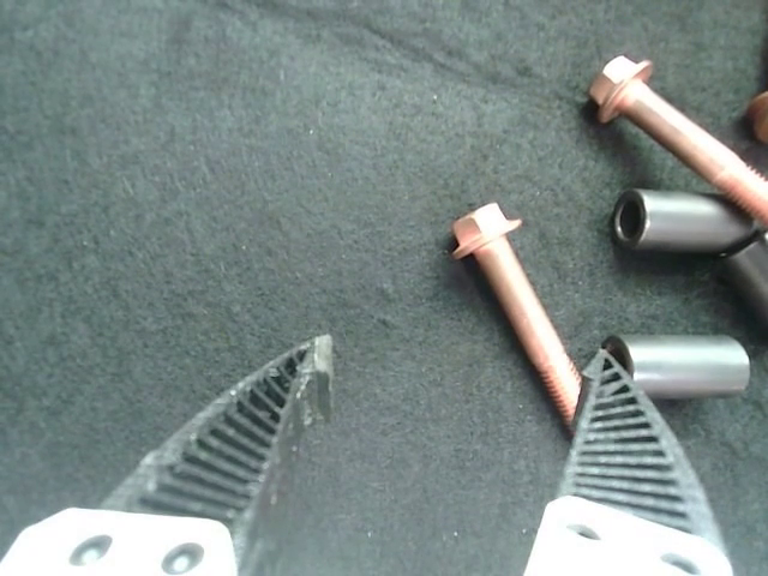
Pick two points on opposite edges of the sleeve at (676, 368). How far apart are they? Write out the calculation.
True size ≈ 1.7 cm
Edges: (676, 335), (676, 399)
Size in the image = 399 − 335 = 64 px
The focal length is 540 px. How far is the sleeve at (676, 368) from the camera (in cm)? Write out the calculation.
Distance from the camera = focal length × true size ÷ size in the image = 540 × 1.7 ÷ 64 = 14.3 cm
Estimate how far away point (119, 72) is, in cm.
16.2
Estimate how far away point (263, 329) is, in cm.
15.2
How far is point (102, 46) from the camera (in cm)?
16.3
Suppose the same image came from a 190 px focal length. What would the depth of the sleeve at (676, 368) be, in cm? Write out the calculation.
Distance from the camera = focal length × true size ÷ size in the image = 190 × 1.7 ÷ 64 = 5.0 cm
